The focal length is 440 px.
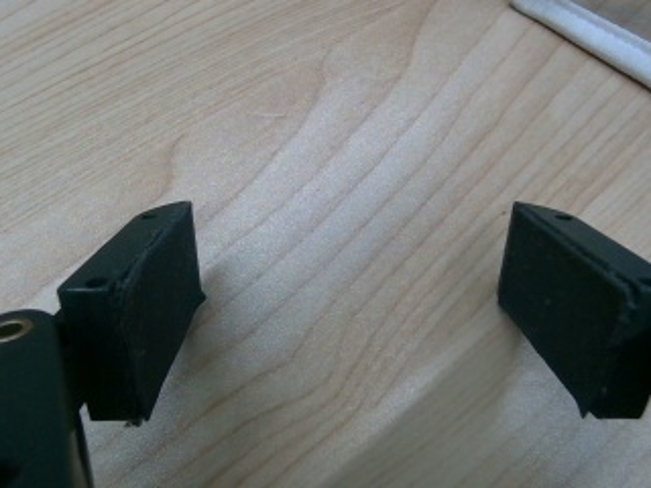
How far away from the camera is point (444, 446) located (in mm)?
90

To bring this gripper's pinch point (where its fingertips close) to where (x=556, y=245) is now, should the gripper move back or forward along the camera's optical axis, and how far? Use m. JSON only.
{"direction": "back", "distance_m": 0.031}

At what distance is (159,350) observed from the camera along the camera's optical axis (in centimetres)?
7.6

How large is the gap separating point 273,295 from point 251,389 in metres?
0.021

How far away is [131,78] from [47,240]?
55 millimetres

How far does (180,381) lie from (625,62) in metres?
0.152

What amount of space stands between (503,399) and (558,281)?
3.3 centimetres

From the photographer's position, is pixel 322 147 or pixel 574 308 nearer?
pixel 574 308

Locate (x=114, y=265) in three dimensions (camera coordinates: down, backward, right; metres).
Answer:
(0.003, -0.068, -0.033)

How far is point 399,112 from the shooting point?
12.8cm

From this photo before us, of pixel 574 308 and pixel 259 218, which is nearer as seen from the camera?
pixel 574 308

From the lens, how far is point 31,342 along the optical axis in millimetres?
60

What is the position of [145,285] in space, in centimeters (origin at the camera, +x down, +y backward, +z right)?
(0.7, -7.1, -2.9)

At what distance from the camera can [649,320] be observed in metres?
0.063

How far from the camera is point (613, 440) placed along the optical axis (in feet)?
0.301

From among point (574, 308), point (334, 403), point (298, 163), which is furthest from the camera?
point (298, 163)

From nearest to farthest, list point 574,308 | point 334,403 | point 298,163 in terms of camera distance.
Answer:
point 574,308 < point 334,403 < point 298,163

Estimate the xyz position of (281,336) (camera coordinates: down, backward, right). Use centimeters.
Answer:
(2.1, -9.9, -1.0)

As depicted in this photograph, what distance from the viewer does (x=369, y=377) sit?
0.096 metres

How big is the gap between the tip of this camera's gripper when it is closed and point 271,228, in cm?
1.8

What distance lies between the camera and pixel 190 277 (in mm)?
89

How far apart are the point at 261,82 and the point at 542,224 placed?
0.293 feet

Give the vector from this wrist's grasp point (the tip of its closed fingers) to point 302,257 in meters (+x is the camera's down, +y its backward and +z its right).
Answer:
(0.008, 0.000, -0.009)

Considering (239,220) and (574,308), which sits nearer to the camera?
(574,308)

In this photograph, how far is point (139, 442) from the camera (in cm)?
8.9

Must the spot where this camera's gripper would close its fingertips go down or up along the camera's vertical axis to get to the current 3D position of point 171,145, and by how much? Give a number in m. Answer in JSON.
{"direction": "up", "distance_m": 0.023}

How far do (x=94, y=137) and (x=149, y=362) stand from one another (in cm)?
7.8
